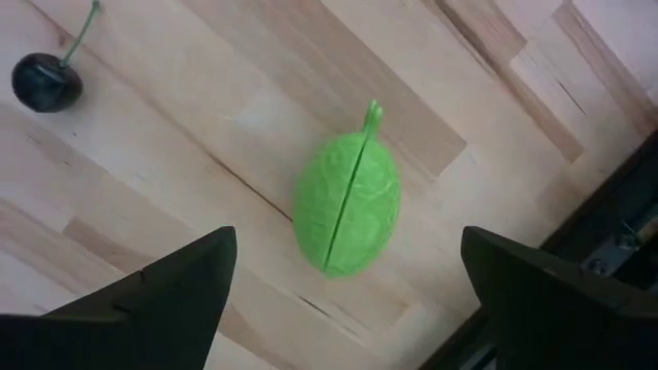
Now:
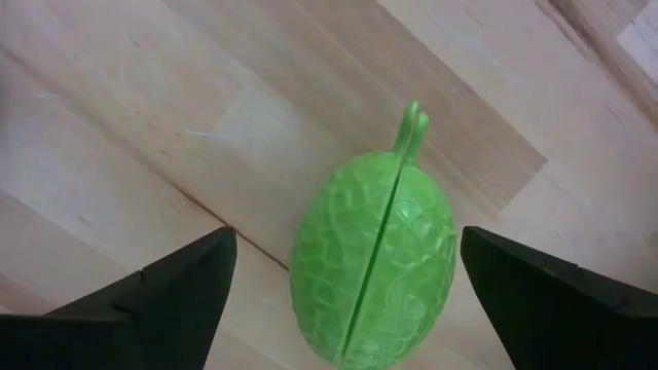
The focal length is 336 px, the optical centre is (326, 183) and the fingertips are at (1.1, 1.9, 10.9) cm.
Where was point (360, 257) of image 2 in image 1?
[340, 191]
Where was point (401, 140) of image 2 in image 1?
[366, 124]
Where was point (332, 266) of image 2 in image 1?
[322, 199]
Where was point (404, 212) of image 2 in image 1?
[367, 165]
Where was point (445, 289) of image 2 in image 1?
[393, 216]
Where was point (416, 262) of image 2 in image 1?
[374, 195]
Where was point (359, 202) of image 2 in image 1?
[340, 159]
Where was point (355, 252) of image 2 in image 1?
[336, 190]
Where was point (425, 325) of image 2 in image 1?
[379, 237]
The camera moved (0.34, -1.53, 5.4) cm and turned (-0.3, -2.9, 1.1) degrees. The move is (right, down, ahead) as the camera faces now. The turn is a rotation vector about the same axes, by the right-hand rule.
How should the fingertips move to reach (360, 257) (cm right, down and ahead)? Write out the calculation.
Same point in image 1: (340, 191)
Lens distortion: small
With the camera's turn undone = (340, 191) rotated by (0.3, 2.9, -1.1) degrees = (357, 189)
Disparity in y = 189 - 257 = -68 px
Pixels from centre = 189 - 183 = 6 px
Depth = (focal length × move down - pixels from centre × move ahead) / disparity = (336 × (-1.53) - 6 × 5.4) / (-68) = (-514.08 - 32.4) / (-68) = -546.48 / (-68) = 8.0 cm
Right of the camera = (x - centre x) × depth / focal length = (360 - 326) × 8.0 / 336 = 0.8 cm
Down from the camera = (y - centre y) × depth / focal length = (257 - 183) × 8.0 / 336 = 1.8 cm
Offset = (right, down, depth) - fingertips = (0.8, 1.8, 8.0) - (1.1, 1.9, 10.9) = (-0.3, -0.1, -2.9) cm
Would the fingertips close on that exact spot? maybe
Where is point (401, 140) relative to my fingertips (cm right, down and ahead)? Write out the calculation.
Same point in image 1: (366, 124)
Lens distortion: small
With the camera's turn undone = (366, 124) rotated by (0.3, 2.9, -1.1) degrees = (382, 121)
Disparity in x = 382 - 401 = -19 px
Pixels from centre = 382 - 326 = 56 px
Depth = (focal length × move right - pixels from centre × move ahead) / disparity = (336 × 0.34 - 56 × 5.4) / (-19) = (114.24 - 302.4) / (-19) = -188.16 / (-19) = 9.9 cm
Right of the camera = (x - centre x) × depth / focal length = (401 - 326) × 9.9 / 336 = 2.2 cm
Down from the camera = (y - centre y) × depth / focal length = (140 - 183) × 9.9 / 336 = -1.3 cm
Offset = (right, down, depth) - fingertips = (2.2, -1.3, 9.9) - (1.1, 1.9, 10.9) = (1.1, -3.2, -1.0) cm
Would the fingertips close on that exact spot? no
